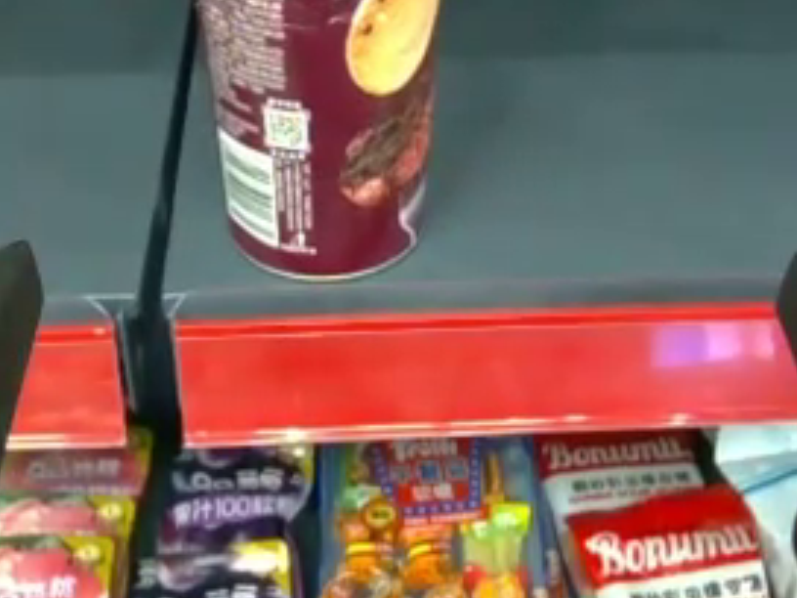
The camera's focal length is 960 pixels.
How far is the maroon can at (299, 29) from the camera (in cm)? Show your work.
Physical span ≈ 6.3 cm
Edge pixels: (200, 29), (438, 29)
Apparent span = 438 - 200 = 238 px
Distance from the camera = focal length * physical span / apparent span = 960 * 6.3 / 238 = 25.4 cm
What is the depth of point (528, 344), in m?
0.287
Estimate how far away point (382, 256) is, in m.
0.296
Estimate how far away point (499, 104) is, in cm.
37.0
